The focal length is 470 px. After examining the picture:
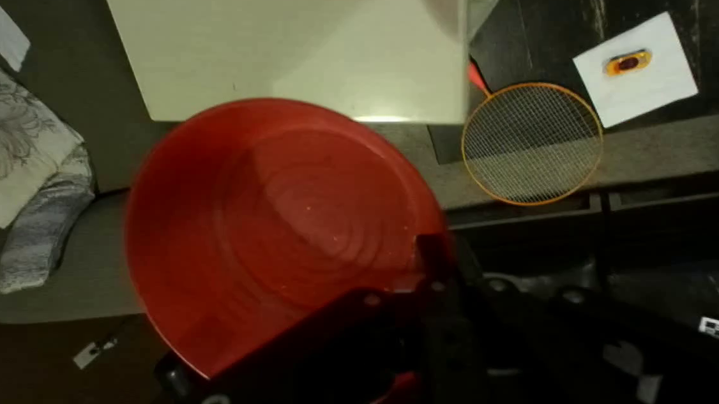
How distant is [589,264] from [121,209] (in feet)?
4.71

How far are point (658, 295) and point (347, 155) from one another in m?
1.24

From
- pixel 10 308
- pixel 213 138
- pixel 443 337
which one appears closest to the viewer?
pixel 443 337

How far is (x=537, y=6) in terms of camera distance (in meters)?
0.91

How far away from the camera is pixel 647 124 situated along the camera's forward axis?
949 mm

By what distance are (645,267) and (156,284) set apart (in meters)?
1.25

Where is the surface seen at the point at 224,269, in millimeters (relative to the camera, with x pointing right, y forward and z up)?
(-60, 209, -30)

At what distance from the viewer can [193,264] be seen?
0.658 feet

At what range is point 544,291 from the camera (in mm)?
1231

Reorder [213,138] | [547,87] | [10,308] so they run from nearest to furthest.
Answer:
[213,138], [547,87], [10,308]

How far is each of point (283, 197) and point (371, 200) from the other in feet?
0.13

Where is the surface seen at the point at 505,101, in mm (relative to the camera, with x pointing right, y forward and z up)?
(314, 1016, 216)

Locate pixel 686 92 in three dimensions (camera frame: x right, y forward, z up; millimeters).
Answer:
(621, 899, 207)

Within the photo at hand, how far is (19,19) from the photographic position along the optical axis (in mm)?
1367

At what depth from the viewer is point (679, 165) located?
1.37 metres

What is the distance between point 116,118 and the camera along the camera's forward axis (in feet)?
4.83

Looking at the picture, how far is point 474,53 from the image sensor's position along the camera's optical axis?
988 mm

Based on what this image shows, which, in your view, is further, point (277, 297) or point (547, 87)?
point (547, 87)

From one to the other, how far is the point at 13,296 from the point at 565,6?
1.89 metres

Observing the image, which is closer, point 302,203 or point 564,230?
point 302,203

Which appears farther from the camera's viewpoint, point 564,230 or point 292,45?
point 564,230

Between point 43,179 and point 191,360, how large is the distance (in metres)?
1.64

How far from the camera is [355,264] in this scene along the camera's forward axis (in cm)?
21.1
